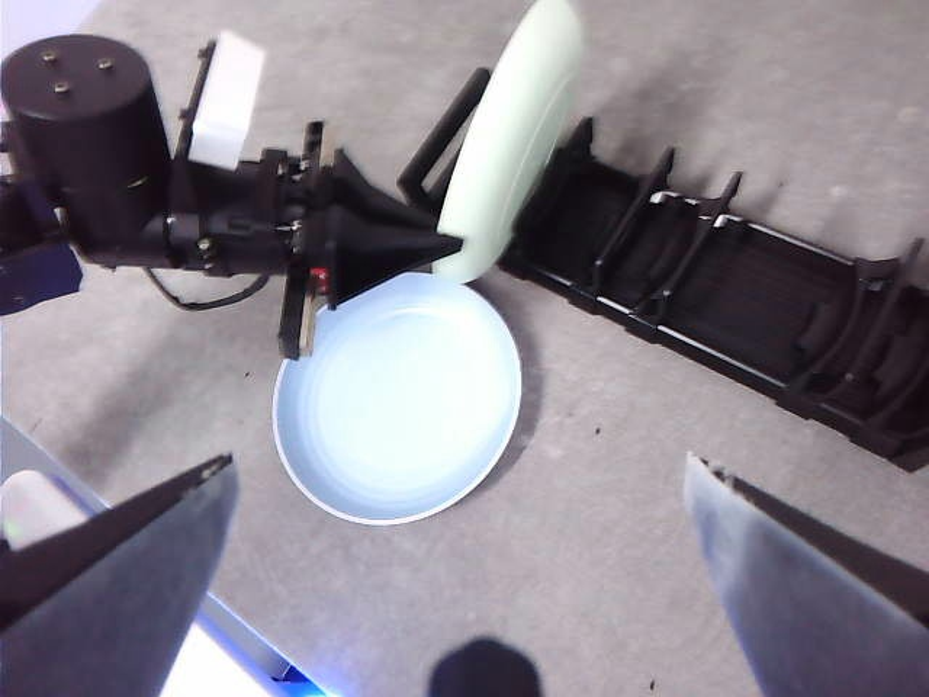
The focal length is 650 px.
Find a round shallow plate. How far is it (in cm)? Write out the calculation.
Location: (395, 420)
Edges: (281, 454), (515, 351)
Span in the image = sqrt((515 - 281)**2 + (454 - 351)**2) = 256 px
True span ~ 19.9 cm
Distance from the camera = focal length * true span / span in the image = 650 * 19.9 / 256 = 50.5 cm
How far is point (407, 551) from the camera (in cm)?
48.3
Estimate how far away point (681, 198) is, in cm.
50.9
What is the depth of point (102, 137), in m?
0.28
